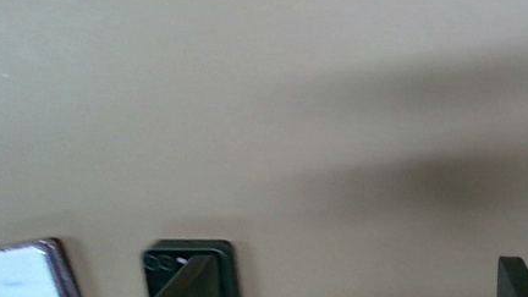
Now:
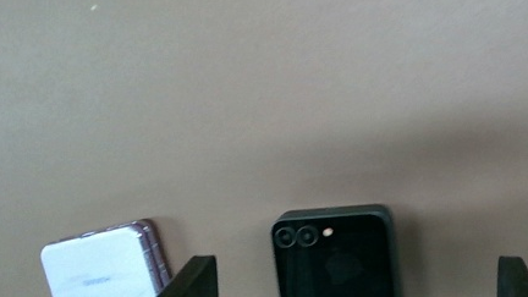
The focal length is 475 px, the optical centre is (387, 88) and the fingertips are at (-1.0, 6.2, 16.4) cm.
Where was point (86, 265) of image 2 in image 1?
[7, 272]
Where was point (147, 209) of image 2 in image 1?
[53, 231]
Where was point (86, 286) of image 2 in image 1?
[6, 287]
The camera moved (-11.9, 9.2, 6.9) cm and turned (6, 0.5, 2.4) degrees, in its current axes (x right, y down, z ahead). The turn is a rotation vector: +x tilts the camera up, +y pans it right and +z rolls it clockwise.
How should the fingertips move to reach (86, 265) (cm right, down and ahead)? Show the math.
In image 1: (7, 272)
Lens distortion: small
Corrected for the turn = (7, 272) rotated by (-6, -0.5, -2.4) degrees = (-10, 351)
Parallax in x = -10 - 86 = -96 px
Pixels from centre = -10 - 387 = -397 px
Depth = (focal length * move right - pixels from centre * move ahead) / parallax = (475 * (-11.9) - (-397) * 6.9) / (-96) = (-5652.5 - (-2739.3)) / (-96) = -2913.2 / (-96) = 30.3 cm
Right of the camera ~ -19.5 cm
Down from the camera ~ 11.5 cm
Offset = (right, down, depth) - fingertips = (-19.5, 11.5, 30.3) - (-1.0, 6.2, 16.4) = (-18.5, 5.3, 13.9) cm
Is that point where the fingertips would close? no
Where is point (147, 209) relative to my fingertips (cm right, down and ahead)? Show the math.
In image 1: (53, 231)
Lens distortion: small
Corrected for the turn = (53, 231) rotated by (-6, -0.5, -2.4) degrees = (41, 303)
Parallax in x = 41 - 147 = -106 px
Pixels from centre = 41 - 387 = -346 px
Depth = (focal length * move right - pixels from centre * move ahead) / parallax = (475 * (-11.9) - (-346) * 6.9) / (-106) = (-5652.5 - (-2387.4)) / (-106) = -3265.1 / (-106) = 30.8 cm
Right of the camera = (x - centre x) * depth / focal length = (147 - 387) * 30.8 / 475 = -15.6 cm
Down from the camera = (y - centre y) * depth / focal length = (209 - 88) * 30.8 / 475 = 7.8 cm
Offset = (right, down, depth) - fingertips = (-15.6, 7.8, 30.8) - (-1.0, 6.2, 16.4) = (-14.6, 1.6, 14.4) cm
Is that point where the fingertips would close? no
